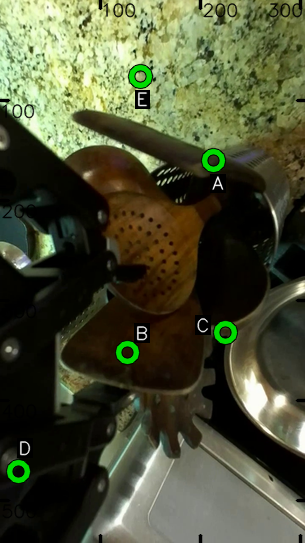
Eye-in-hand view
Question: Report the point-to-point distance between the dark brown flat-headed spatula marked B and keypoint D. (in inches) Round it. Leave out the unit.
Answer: 4

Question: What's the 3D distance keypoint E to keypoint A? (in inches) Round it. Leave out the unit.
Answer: 14

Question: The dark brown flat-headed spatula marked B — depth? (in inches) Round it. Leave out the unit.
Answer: 7

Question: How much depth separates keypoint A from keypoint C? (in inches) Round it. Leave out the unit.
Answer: 3

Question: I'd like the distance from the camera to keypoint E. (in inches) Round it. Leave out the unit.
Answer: 15

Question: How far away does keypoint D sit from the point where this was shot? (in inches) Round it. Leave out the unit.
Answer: 3

